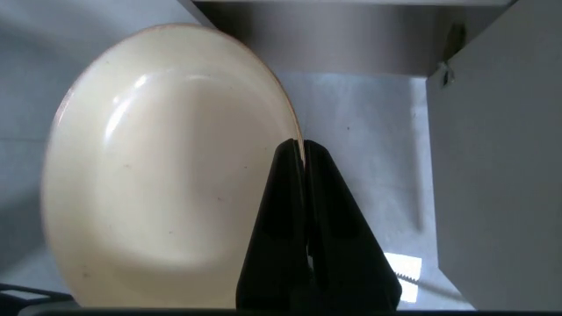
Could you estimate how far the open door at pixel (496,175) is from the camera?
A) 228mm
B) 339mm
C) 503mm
B
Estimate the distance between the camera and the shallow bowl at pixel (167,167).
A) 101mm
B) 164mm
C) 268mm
B
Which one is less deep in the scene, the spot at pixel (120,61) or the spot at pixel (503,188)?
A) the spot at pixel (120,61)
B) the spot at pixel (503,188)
A
